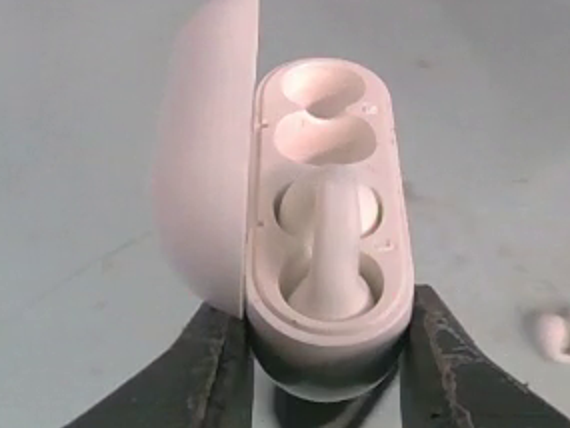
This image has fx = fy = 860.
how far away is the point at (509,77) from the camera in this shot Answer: about 42.1 cm
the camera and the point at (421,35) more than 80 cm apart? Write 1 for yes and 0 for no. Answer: 0
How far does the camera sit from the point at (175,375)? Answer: about 10.3 cm
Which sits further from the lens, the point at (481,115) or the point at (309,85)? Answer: the point at (481,115)
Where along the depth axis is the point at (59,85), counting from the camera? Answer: about 42.3 cm
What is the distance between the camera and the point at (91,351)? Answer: about 37.0 cm
